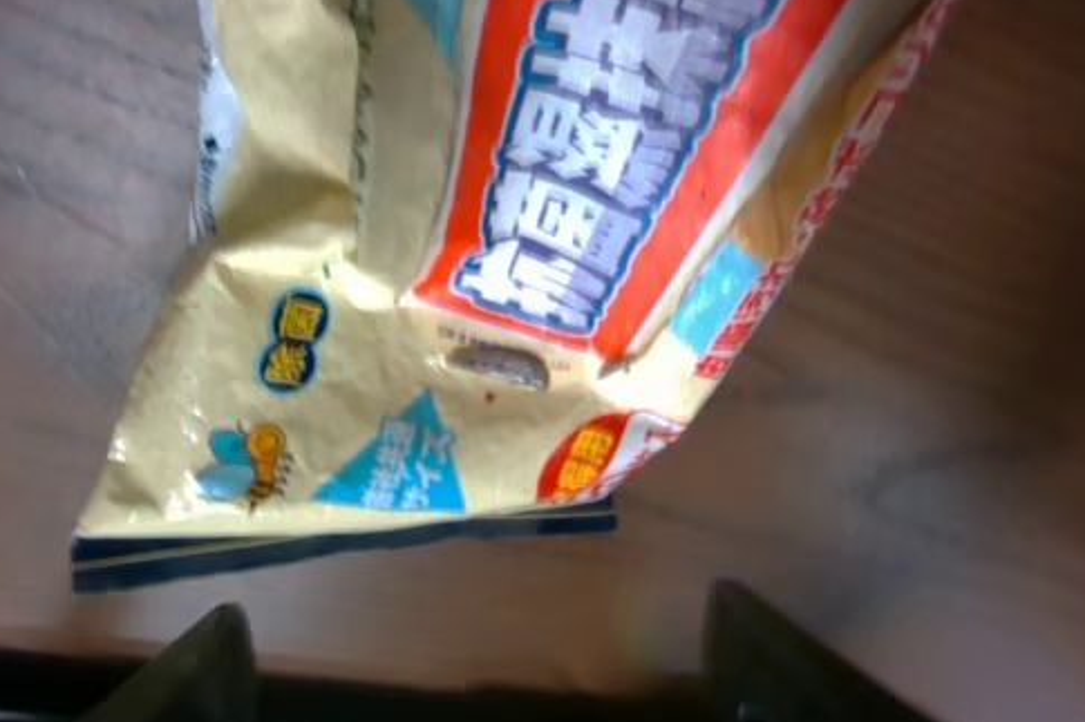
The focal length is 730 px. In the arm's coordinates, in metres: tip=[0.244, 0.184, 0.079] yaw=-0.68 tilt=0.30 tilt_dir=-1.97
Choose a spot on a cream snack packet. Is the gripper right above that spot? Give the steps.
Cream snack packet: at (526, 168)
Going straight down, the gripper lands at: (434, 360)
Gap right in the image ≈ 0.015 m
Gap up in the image ≈ 0.042 m
Image right, in the arm's axes = (cos(yaw), sin(yaw)) = (cos(-0.68), sin(-0.68)) = (0.778, -0.629)
Image up, in the arm's axes = (-sin(yaw), cos(yaw)) = (0.629, 0.778)
Move = gap right × image right + gap up × image up = 0.015 × (0.778, -0.629) + 0.042 × (0.629, 0.778) = (0.038, 0.023) m
Goal = tip + move = (0.244, 0.184) + (0.038, 0.023) = (0.282, 0.207) m
Length of the move = √(0.038² + 0.023²) = 0.044 m
Lined up (within 0.02 m)? 0.044 ≥ 0.02, so no
